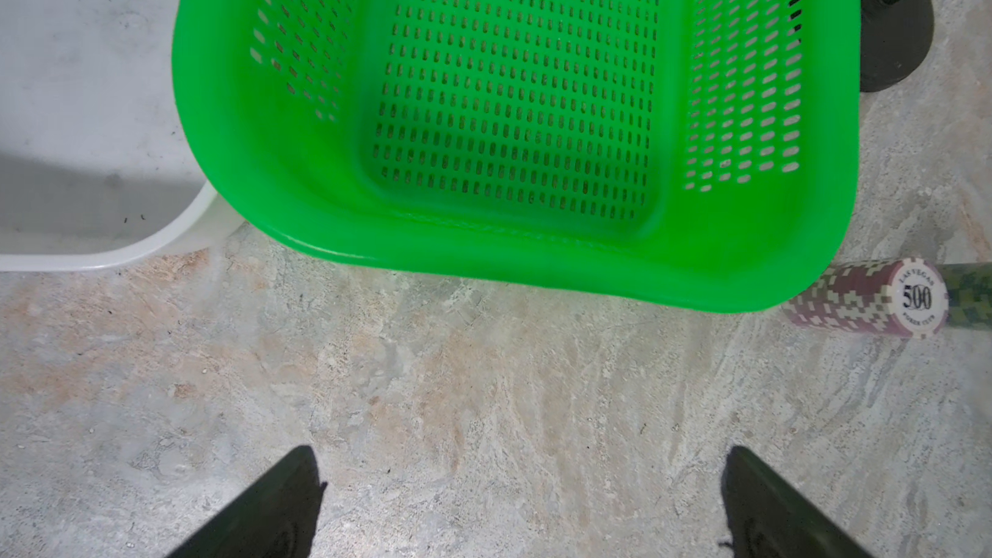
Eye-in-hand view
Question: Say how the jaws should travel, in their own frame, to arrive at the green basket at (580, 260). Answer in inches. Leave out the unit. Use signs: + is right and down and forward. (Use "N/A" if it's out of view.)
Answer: [+0.9, -0.3, +2.8]

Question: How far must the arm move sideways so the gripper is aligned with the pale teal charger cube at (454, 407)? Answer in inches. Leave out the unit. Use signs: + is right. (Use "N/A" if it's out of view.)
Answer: N/A

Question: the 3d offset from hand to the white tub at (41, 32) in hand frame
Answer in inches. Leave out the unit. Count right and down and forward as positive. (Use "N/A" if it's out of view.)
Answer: [-9.6, -3.1, +6.6]

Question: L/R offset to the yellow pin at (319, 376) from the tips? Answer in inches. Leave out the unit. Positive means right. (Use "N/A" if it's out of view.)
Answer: N/A

